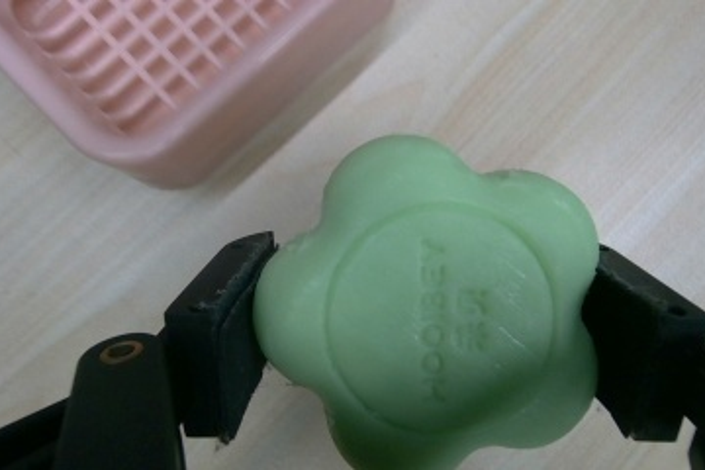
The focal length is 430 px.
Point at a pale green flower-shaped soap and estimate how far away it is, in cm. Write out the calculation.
Pixel: (418, 298)
Opposite edges: (255, 302), (580, 302)
Size in pixels = 580 - 255 = 325 px
Actual size ≈ 5.7 cm
Depth = focal length × actual size / size in pixels = 430 × 5.7 / 325 = 7.5 cm
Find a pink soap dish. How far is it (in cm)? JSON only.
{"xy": [157, 77], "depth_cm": 13.5}
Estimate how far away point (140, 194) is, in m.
0.15
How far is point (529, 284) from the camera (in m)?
0.07
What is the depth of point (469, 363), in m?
0.07
